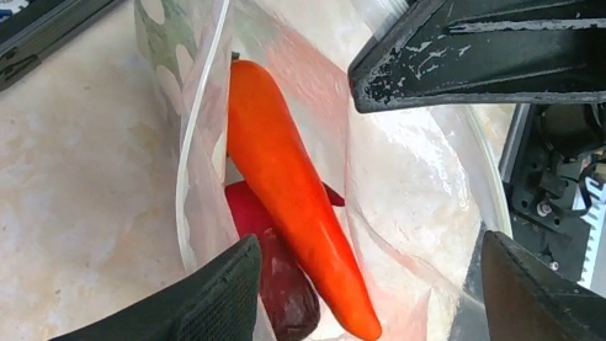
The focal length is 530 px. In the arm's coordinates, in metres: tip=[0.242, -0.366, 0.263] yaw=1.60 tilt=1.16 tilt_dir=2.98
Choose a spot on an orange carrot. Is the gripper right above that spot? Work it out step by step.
Orange carrot: pixel (266, 145)
Spot straight below the gripper: (229, 285)
Gap right in the picture: about -0.001 m
Gap up in the picture: about 0.071 m
Picture right, in the arm's axes = (cos(yaw), sin(yaw)) = (cos(1.60), sin(1.60)) = (-0.029, 1.000)
Picture up, in the arm's axes = (-sin(yaw), cos(yaw)) = (-1.000, -0.029)
Move = gap right * picture right + gap up * picture up = -0.001 * (-0.029, 1.000) + 0.071 * (-1.000, -0.029) = (-0.071, -0.003) m
New position = tip + move = (0.242, -0.366) + (-0.071, -0.003) = (0.171, -0.369) m
Length of the move = sqrt((-0.071)^2 + (-0.003)^2) = 0.071 m
Lined up (within 0.02 m)? 0.071 >= 0.02, so no
